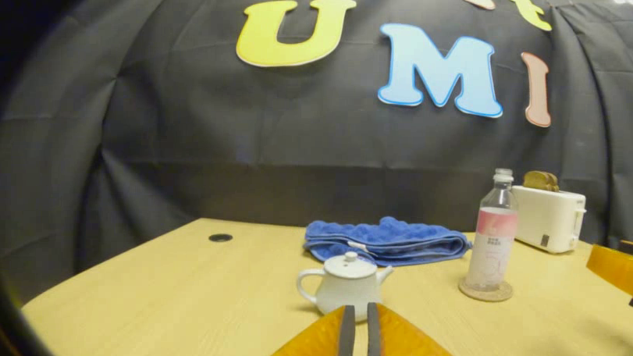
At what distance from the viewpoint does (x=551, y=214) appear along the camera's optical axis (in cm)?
37.8

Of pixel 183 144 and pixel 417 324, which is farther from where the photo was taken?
pixel 183 144

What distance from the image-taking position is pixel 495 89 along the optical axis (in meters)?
0.56

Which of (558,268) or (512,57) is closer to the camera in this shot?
(558,268)

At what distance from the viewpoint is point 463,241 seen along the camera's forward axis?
1.402ft

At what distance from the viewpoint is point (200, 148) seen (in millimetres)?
650

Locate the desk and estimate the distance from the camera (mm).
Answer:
[173, 317], 223 mm

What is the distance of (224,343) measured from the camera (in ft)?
0.63

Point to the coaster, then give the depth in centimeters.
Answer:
(493,295), 25.6 centimeters

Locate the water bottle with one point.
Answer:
(492, 233)

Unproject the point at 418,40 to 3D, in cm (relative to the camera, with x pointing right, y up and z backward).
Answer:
(27.8, 47.9, -59.8)

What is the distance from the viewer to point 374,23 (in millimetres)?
615

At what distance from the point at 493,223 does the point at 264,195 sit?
545 millimetres

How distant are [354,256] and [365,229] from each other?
10.49 inches

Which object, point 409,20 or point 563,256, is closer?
point 563,256

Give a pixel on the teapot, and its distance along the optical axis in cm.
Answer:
(345,284), 23.8 cm

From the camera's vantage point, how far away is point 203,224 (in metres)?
0.66

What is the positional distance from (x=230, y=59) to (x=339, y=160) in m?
0.47

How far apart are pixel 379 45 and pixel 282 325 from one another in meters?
0.77

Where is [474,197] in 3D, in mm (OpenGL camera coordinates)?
(436, -54, -591)

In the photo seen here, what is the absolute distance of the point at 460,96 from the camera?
1.898ft
